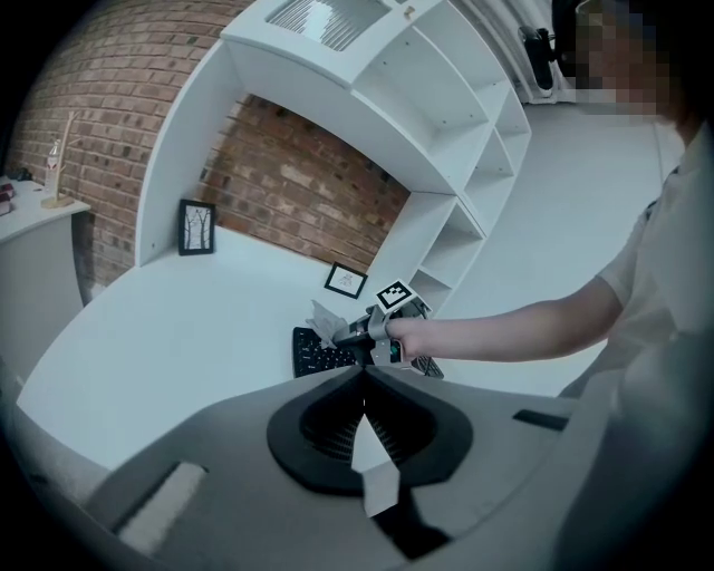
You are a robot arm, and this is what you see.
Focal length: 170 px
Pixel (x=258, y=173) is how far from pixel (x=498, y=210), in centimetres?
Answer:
The distance is about 94.2 centimetres.
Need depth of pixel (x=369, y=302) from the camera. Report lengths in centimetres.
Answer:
Roughly 66.2 centimetres from the viewpoint.
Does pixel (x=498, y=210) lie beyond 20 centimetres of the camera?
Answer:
Yes.
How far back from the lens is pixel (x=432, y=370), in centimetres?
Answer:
Close to 45.0 centimetres.
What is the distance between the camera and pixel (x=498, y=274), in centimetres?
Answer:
71.5 centimetres or so.
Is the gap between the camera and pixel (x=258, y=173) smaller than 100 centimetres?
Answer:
Yes.
